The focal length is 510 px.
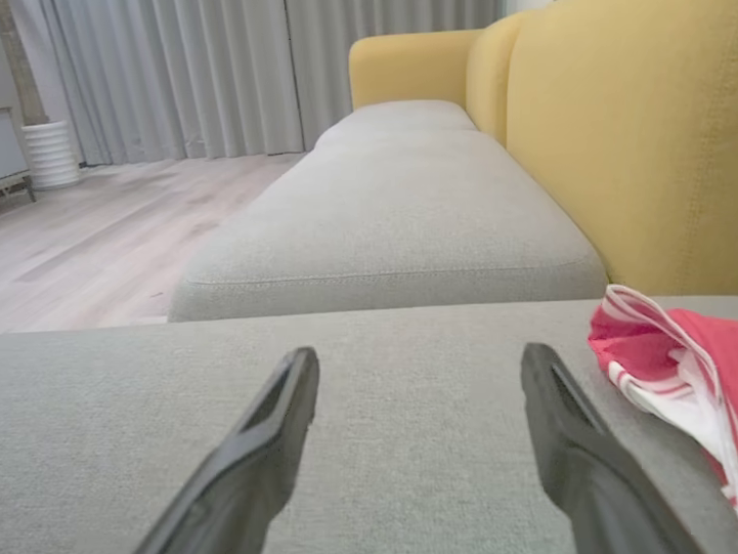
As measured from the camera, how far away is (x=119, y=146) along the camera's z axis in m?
3.937

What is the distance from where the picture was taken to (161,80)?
375.3 centimetres

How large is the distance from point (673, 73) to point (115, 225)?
2.290 m

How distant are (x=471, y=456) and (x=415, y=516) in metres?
0.044

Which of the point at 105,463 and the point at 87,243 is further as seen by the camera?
the point at 87,243

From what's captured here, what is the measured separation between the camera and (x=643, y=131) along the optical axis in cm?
55.7

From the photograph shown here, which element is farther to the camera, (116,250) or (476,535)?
(116,250)

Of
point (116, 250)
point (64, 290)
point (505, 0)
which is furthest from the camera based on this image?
point (505, 0)

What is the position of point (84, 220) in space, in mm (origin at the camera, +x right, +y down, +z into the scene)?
(-1294, -251, 2436)

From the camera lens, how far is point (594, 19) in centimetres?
75.3

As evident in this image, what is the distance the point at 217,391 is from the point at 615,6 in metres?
0.712

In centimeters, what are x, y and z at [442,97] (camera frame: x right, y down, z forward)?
(39.1, -93.8, 272.1)

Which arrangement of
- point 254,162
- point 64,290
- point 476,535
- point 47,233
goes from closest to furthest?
point 476,535, point 64,290, point 47,233, point 254,162

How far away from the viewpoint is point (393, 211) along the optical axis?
0.720 m

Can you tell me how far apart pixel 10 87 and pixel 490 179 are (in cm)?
357.0

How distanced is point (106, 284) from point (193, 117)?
2.537 metres

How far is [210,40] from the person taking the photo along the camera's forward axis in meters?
3.610

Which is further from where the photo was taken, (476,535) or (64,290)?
(64,290)

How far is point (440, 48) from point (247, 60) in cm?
159.8

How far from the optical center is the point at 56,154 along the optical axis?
320.7 centimetres

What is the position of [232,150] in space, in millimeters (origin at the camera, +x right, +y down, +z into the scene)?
(-990, -921, 3891)

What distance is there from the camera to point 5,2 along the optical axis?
10.008 ft

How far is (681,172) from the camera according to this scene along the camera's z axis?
0.497m
